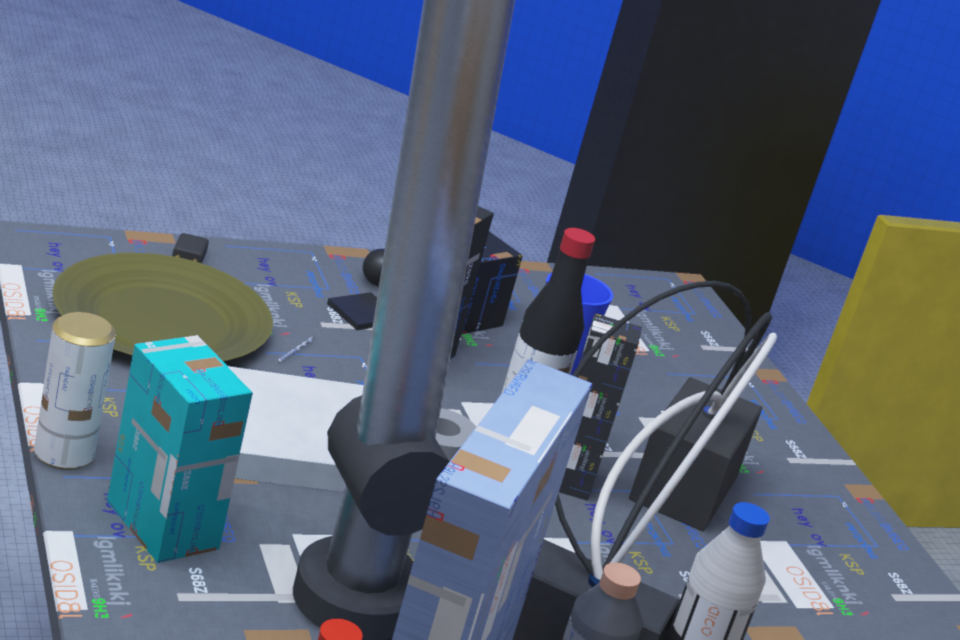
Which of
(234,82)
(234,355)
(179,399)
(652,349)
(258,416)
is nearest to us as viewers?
(179,399)

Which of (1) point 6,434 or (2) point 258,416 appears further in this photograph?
(1) point 6,434

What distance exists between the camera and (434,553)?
3.938 ft

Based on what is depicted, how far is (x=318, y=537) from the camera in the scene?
62.64 inches

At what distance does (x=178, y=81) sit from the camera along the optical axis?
4207 millimetres

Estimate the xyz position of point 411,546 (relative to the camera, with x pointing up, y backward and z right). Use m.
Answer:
(-0.202, -1.613, -0.061)

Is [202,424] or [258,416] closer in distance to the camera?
[202,424]

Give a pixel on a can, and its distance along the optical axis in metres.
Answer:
(74,390), 1.546 metres

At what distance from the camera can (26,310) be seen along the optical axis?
5.939ft

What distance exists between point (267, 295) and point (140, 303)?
15.1cm

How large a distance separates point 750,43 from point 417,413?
1.673m

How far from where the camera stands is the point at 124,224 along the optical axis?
3.508 metres

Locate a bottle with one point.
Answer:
(724, 581)

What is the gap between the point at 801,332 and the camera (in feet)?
12.547

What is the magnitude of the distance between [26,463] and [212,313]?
0.330 metres

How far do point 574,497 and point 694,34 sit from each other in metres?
1.311

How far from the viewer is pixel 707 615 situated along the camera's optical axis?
1.457 m

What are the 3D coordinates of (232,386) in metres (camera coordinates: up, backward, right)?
(-0.054, -1.467, -0.201)

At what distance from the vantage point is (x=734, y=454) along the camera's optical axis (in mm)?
1730
